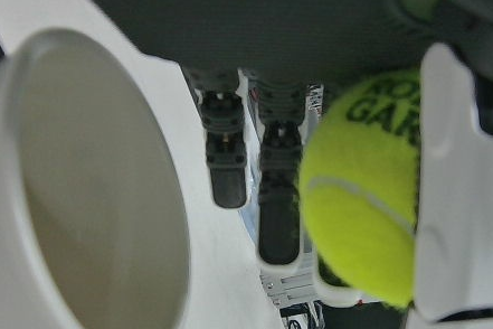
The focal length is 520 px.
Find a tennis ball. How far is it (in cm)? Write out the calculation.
Location: (371, 203)
Opposite edges: (354, 286), (362, 81)
Size in pixels = sqrt((362 - 354)^2 + (286 - 81)^2) = 205 px
True size ≈ 4.1 cm
Depth = focal length * true size / size in pixels = 520 * 4.1 / 205 = 10.4 cm
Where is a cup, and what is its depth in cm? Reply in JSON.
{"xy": [69, 224], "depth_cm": 16.1}
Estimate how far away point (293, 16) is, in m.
0.081
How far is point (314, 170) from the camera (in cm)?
10.2
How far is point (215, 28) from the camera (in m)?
0.085
